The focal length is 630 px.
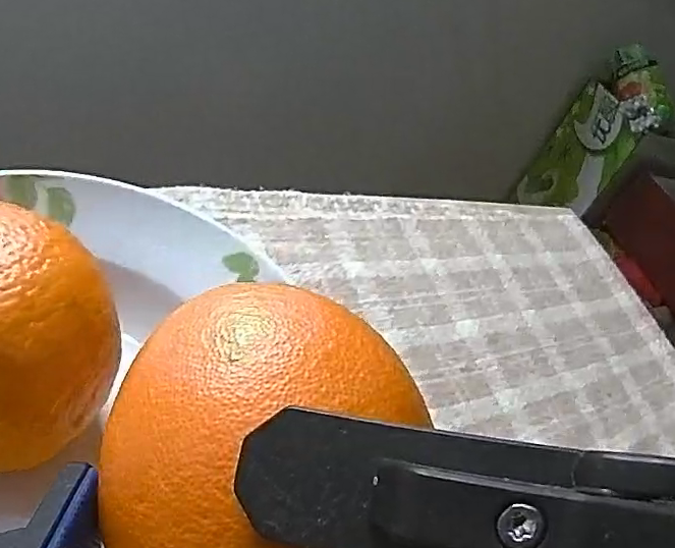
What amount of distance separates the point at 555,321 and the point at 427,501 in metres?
0.276

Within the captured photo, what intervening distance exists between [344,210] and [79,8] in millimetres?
314

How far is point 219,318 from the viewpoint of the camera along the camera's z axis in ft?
0.357

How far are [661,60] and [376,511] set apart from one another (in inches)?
38.47

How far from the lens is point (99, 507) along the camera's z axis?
0.100 m

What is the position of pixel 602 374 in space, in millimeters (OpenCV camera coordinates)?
(142, 51, 310)

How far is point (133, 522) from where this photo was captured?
0.091 m

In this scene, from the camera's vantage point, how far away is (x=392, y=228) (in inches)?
12.53

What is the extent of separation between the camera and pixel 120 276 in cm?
20.1

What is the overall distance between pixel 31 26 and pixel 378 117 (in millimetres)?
395

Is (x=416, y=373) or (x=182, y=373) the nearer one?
(x=182, y=373)

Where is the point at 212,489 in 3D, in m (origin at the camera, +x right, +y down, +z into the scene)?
(-0.018, 0.032, 0.089)

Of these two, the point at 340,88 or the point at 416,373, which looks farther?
the point at 340,88

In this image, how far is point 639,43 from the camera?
0.783 m

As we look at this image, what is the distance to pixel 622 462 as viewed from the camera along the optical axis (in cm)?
6.5

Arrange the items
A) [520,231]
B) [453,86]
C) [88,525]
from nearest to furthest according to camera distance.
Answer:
1. [88,525]
2. [520,231]
3. [453,86]

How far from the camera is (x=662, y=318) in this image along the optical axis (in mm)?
766
